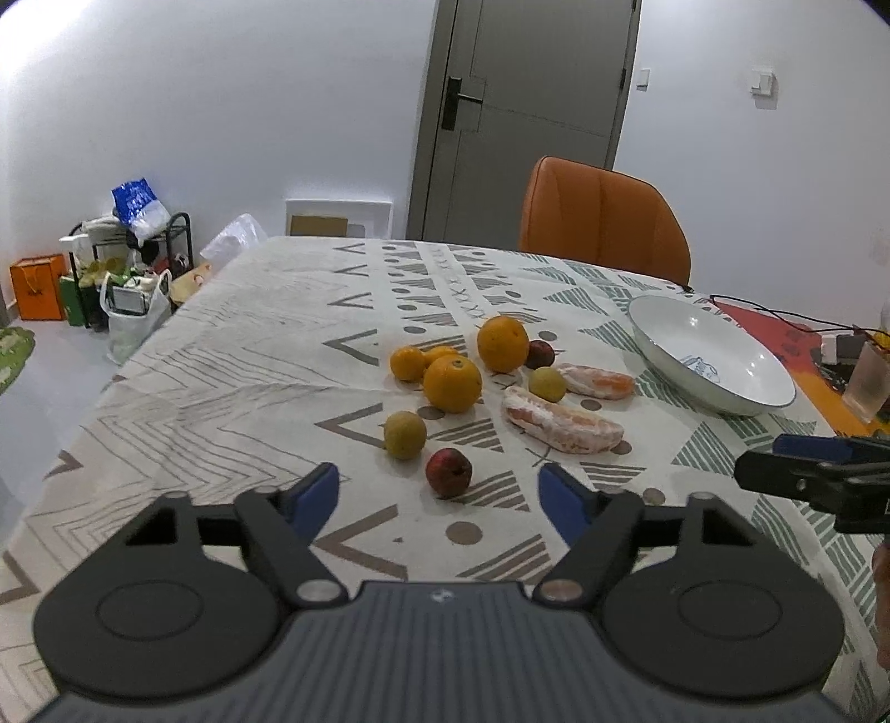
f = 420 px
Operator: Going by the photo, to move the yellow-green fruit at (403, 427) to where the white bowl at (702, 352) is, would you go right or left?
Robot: Right.
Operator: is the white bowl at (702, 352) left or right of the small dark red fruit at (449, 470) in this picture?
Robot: Right.
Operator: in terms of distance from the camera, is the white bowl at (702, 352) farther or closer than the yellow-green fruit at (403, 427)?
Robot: Farther.
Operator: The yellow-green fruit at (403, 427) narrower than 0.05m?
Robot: Yep.
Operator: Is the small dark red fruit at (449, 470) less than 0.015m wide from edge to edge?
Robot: Nope.
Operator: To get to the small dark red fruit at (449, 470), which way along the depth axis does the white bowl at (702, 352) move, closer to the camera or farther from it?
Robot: Closer.
